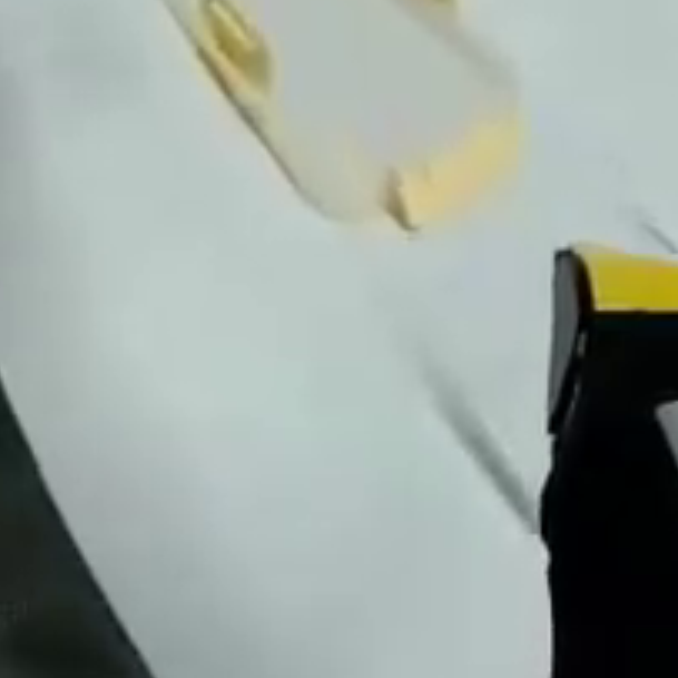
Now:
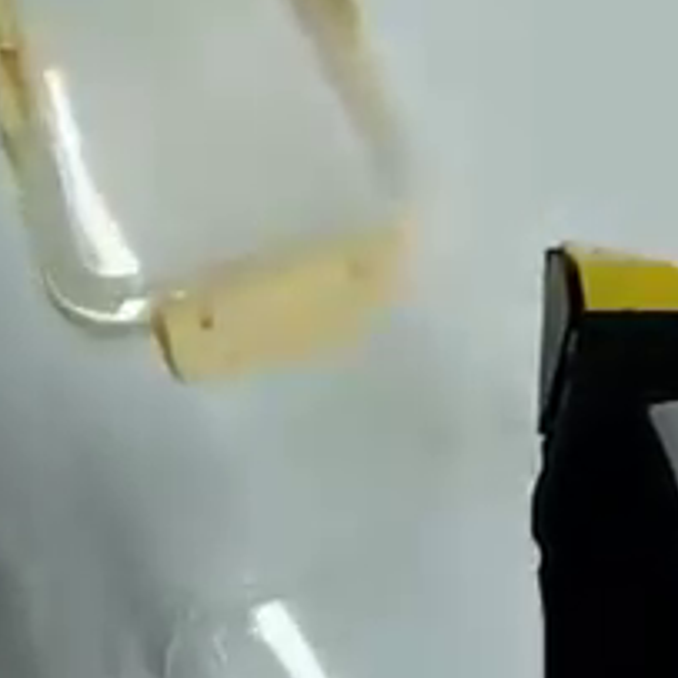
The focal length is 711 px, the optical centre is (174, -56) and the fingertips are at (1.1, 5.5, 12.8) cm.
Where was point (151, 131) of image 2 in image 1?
[343, 93]
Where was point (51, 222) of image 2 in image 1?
[296, 158]
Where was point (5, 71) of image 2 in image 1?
[241, 72]
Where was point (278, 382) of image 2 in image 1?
[467, 222]
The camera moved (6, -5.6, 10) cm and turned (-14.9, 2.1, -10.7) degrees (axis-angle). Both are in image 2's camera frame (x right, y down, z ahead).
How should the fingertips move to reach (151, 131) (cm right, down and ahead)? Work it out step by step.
Match in image 1: (343, 93)
Lens distortion: small
Corrected for the turn = (343, 93) rotated by (14.9, -2.1, 10.7) degrees = (299, -68)
Shift in y = -68 − 131 = -199 px
Pixels from centre = -68 − (-56) = -12 px
Depth = (focal length × move down − pixels from centre × move ahead) / shift = (711 × (-5.6) − (-12) × 10) / (-199) = (-3981.6 − (-120)) / (-199) = -3861.6 / (-199) = 19.4 cm
Right of the camera = (x − centre x) × depth / focal length = (151 − 174) × 19.4 / 711 = -0.6 cm
Down from the camera = (y − centre y) × depth / focal length = (131 − (-56)) × 19.4 / 711 = 5.1 cm
Offset = (right, down, depth) − fingertips = (-0.6, 5.1, 19.4) − (1.1, 5.5, 12.8) = (-1.7, -0.4, 6.6) cm
Between the fingers? no
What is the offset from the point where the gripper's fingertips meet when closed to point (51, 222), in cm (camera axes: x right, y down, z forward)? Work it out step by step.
Match in image 1: (296, 158)
Lens distortion: large, but it has little effect on this depth
Corrected for the turn = (296, 158) rotated by (14.9, -2.1, 10.7) degrees = (242, -17)
Shift in y = -17 − 222 = -239 px
Pixels from centre = -17 − (-56) = 39 px
Depth = (focal length × move down − pixels from centre × move ahead) / shift = (711 × (-5.6) − 39 × 10) / (-239) = (-3981.6 − 390) / (-239) = -4371.6 / (-239) = 18.3 cm
Right of the camera ≈ -3.4 cm
Down from the camera ≈ 7.6 cm
Offset = (right, down, depth) − fingertips = (-3.4, 7.6, 18.3) − (1.1, 5.5, 12.8) = (-4.5, 2.1, 5.5) cm
Between the fingers? no
